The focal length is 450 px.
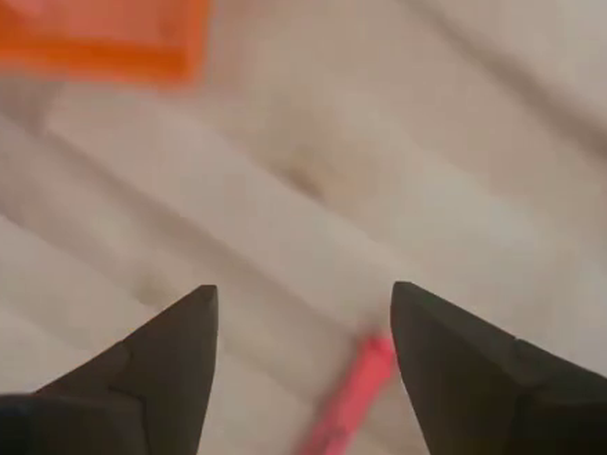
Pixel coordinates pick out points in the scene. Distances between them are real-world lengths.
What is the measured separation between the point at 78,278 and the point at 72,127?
7.5 centimetres

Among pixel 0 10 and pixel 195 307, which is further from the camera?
pixel 0 10

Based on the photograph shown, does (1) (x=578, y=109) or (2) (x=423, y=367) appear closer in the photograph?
(2) (x=423, y=367)

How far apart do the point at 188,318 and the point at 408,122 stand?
148 millimetres

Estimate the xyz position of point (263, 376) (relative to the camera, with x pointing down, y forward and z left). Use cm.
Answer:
(7.8, 23.2, 2.1)

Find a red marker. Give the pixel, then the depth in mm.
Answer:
(344,405), 227 mm

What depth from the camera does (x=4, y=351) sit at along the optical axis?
0.228 m

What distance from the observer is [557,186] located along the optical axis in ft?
0.676

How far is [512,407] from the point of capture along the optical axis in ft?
0.216

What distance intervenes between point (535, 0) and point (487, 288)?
0.125 meters

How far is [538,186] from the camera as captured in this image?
0.676 ft

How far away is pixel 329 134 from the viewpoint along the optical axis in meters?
0.199

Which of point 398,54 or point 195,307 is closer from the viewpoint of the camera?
point 195,307

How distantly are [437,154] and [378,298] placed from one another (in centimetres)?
7.3

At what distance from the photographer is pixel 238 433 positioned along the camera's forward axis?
242mm

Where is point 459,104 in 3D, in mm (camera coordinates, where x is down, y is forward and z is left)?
(-53, 196, -66)

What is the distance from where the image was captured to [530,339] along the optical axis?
0.227m

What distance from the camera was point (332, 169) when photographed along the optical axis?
20.3 cm
